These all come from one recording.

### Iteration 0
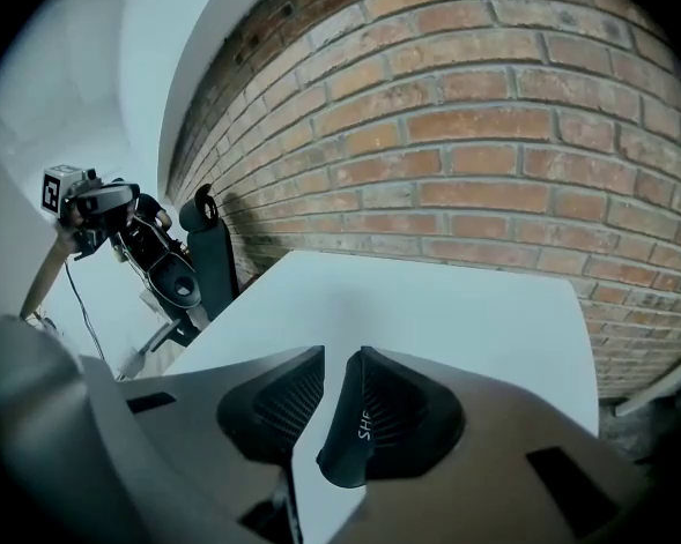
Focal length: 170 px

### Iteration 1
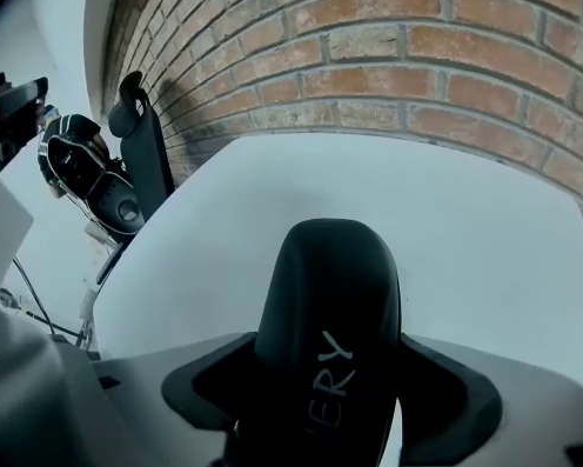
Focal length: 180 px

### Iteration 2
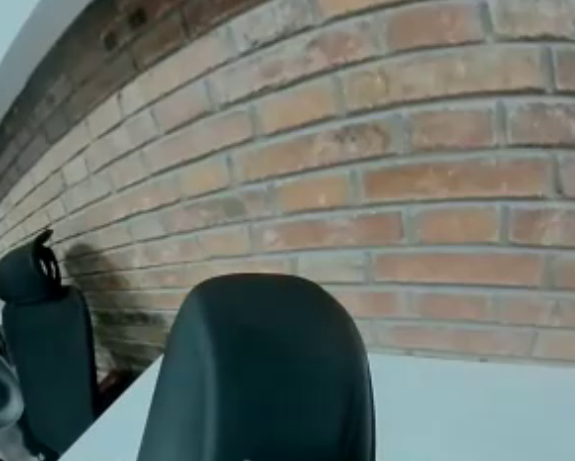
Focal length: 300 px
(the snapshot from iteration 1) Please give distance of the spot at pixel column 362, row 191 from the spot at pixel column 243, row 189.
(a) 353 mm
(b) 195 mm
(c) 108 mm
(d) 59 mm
(b) 195 mm
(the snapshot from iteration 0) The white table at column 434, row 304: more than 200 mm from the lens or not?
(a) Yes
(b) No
(a) Yes
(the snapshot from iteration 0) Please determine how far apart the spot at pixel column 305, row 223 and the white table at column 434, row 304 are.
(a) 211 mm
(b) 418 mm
(b) 418 mm
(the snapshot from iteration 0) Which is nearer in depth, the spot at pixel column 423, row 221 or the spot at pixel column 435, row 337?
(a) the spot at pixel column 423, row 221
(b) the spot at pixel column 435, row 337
(b) the spot at pixel column 435, row 337
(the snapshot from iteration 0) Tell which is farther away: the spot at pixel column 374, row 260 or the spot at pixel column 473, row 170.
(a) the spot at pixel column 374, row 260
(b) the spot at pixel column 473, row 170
(a) the spot at pixel column 374, row 260
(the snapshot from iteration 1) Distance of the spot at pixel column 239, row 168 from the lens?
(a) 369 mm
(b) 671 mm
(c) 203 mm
(a) 369 mm
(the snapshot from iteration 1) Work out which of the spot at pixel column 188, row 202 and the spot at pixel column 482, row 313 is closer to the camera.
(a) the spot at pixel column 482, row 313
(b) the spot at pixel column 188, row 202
(a) the spot at pixel column 482, row 313
